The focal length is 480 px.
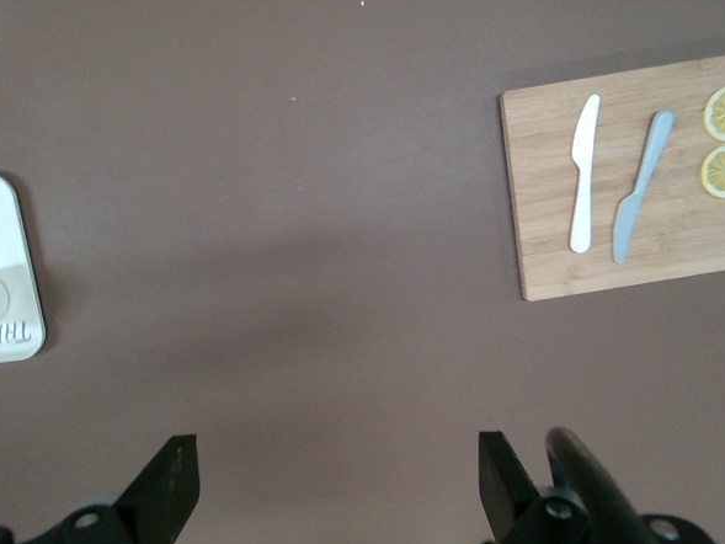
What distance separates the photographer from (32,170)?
0.543 meters

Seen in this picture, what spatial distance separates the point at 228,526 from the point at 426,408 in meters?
0.298

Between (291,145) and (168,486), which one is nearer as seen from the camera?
(168,486)

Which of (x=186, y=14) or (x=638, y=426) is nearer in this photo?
(x=186, y=14)

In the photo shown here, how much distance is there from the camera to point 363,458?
0.597 m

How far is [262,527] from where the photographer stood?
0.612 metres

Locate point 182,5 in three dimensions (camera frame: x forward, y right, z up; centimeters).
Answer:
(51.5, -19.6, 29.1)

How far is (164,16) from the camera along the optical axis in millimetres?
517

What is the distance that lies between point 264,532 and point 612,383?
479 mm

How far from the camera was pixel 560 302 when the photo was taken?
1.856ft

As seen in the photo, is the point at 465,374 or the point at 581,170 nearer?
the point at 581,170

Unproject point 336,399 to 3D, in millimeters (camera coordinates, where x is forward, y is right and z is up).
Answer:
(585, -31, -156)

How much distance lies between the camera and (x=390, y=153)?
540mm

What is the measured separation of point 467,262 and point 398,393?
0.180 metres

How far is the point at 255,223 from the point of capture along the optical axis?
0.552m

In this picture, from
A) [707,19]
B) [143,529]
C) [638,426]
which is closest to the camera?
[143,529]

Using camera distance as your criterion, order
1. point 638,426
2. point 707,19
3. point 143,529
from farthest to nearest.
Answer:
point 638,426, point 707,19, point 143,529

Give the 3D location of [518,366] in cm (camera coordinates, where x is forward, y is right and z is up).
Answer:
(57.8, 19.1, -11.5)

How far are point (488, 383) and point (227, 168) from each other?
402mm

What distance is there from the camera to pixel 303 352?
1.891 feet

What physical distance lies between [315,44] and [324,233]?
0.208m

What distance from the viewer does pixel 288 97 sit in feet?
1.740

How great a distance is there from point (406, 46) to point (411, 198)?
168 mm
